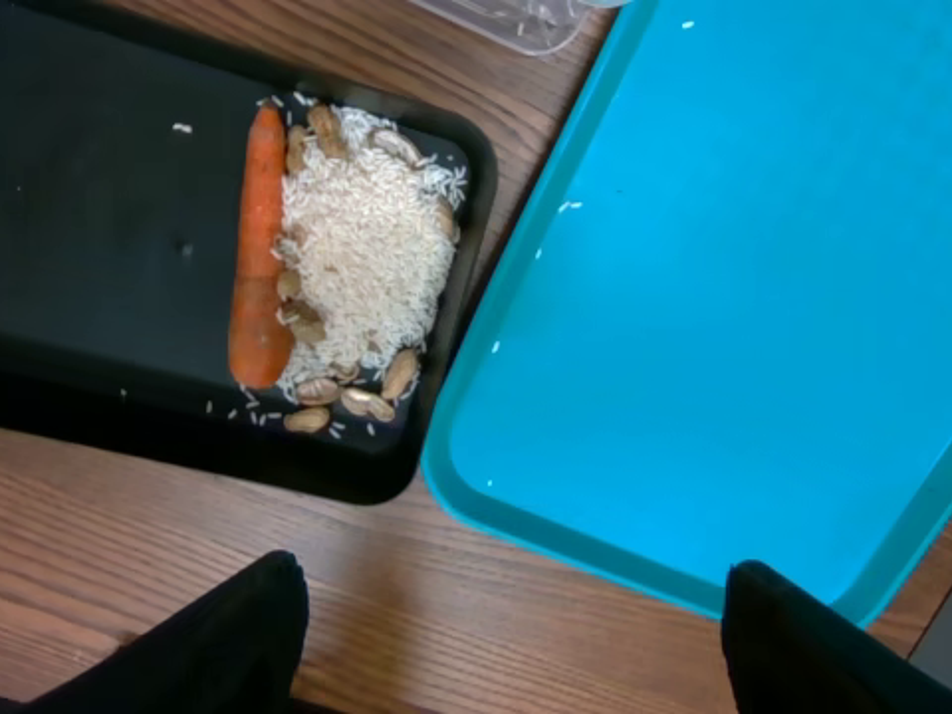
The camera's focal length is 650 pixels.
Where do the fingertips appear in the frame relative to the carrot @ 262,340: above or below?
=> below
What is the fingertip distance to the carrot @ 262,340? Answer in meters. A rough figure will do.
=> roughly 0.23 m
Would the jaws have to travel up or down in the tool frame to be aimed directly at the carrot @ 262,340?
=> down
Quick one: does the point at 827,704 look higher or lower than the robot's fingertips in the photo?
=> lower
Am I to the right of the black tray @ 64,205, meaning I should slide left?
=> yes
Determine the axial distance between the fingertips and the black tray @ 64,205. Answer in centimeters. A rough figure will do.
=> roughly 23 cm
